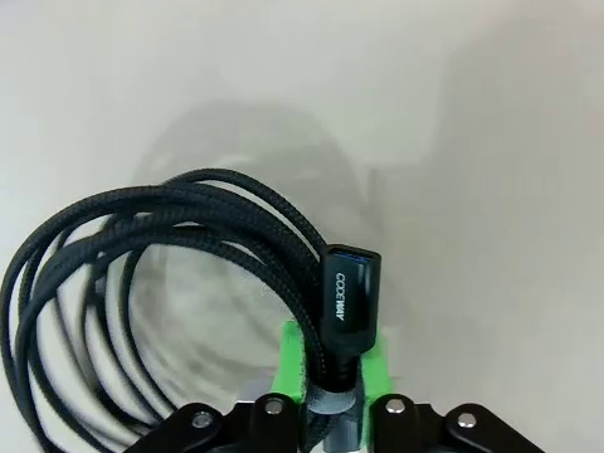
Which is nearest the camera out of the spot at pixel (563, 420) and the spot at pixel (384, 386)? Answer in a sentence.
I'd say the spot at pixel (384, 386).
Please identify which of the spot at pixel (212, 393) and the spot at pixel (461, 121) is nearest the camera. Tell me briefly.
the spot at pixel (461, 121)
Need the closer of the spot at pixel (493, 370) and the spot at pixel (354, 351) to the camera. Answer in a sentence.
The spot at pixel (354, 351) is closer to the camera.
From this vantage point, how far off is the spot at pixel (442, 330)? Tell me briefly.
Depth: 17.1 centimetres.
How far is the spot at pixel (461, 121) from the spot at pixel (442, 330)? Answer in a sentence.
My estimate is 8.1 centimetres.
